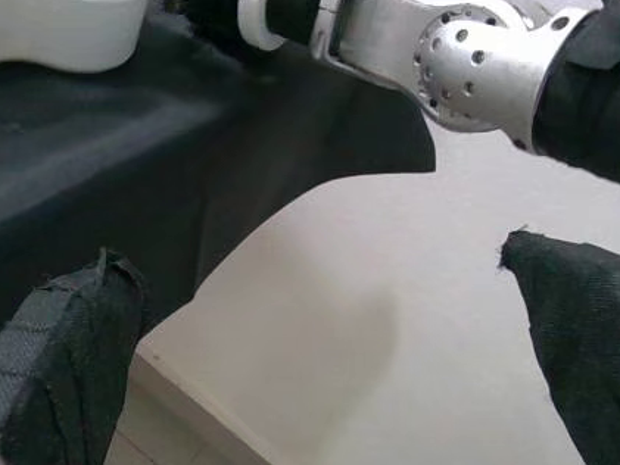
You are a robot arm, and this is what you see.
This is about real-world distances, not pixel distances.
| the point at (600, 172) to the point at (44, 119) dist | 205 mm |
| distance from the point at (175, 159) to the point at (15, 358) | 177 mm |
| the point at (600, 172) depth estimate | 217 mm |
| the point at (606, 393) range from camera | 83 mm |
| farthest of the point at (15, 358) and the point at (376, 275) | the point at (376, 275) |
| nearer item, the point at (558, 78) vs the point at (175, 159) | the point at (558, 78) |
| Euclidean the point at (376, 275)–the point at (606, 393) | 522 mm |
